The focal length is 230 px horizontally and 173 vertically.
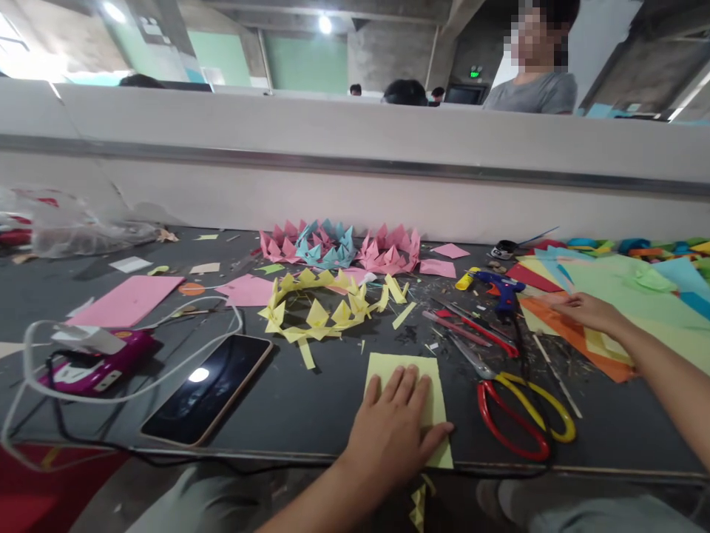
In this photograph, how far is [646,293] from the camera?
0.477 m

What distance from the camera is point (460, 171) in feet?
1.818

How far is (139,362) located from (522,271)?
76.4 centimetres

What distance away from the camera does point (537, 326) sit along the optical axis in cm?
40.3

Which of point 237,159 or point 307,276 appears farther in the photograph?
point 237,159

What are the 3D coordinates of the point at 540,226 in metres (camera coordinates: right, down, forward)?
(0.546, -0.154, 0.632)

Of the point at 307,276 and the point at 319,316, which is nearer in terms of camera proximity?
the point at 319,316

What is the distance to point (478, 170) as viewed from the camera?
0.531m

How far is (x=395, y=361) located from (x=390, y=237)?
0.395 meters

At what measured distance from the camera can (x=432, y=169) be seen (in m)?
0.555

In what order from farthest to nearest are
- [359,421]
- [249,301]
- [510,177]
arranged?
[510,177] > [249,301] > [359,421]

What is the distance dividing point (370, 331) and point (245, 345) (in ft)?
0.641

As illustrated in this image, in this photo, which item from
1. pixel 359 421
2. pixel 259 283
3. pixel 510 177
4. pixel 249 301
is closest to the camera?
pixel 359 421

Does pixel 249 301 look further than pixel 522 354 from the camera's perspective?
Yes

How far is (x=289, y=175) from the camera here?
1.928ft

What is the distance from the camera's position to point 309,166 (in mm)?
573

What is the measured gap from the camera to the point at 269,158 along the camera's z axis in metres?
0.579

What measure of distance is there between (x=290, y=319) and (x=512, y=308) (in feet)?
1.371

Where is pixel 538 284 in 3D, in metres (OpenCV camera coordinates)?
(0.435, 0.056, 0.511)

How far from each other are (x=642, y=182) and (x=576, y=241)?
0.864 ft

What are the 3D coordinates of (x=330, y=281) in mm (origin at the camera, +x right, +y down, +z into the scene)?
(-48, 42, 491)

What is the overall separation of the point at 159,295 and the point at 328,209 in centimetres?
42.7

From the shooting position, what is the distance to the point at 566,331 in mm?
394
